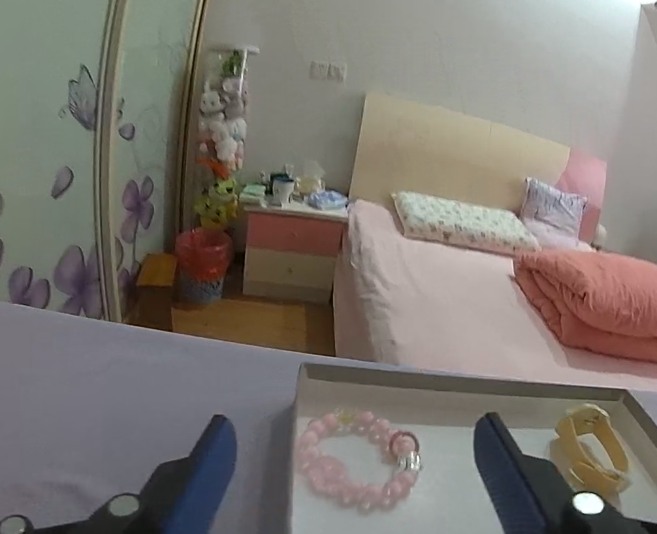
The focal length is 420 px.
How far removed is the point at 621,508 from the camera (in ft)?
0.734

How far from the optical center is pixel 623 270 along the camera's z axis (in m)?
1.148

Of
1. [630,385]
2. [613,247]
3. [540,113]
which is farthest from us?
[613,247]

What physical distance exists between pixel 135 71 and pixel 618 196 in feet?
8.806

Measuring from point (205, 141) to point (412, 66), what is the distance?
108.8 centimetres

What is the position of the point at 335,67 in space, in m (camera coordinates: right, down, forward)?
(0.024, -1.016, 1.952)

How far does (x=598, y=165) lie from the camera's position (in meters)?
2.053

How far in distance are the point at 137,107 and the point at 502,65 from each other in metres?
1.780

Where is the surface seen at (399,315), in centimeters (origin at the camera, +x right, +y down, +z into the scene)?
(19.6, 13.0, 113.3)

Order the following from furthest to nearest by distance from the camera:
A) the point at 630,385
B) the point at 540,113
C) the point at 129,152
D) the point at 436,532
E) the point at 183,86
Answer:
the point at 540,113
the point at 183,86
the point at 129,152
the point at 630,385
the point at 436,532

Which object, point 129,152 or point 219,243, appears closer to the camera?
point 129,152

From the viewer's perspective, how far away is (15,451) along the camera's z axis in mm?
208

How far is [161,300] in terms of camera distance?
1565 millimetres

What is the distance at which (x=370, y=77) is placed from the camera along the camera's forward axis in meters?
1.974

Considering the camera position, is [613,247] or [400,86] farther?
[613,247]

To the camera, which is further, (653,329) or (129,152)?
(129,152)

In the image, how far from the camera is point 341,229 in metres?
1.893

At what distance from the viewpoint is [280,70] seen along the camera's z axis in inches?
76.85

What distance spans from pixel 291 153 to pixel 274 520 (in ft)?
6.698

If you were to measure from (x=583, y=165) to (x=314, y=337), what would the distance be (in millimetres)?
1796

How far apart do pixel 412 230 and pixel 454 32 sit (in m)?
1.130

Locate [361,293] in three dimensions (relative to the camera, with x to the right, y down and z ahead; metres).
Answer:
(0.104, 0.085, 1.329)

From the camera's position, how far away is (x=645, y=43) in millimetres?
1796
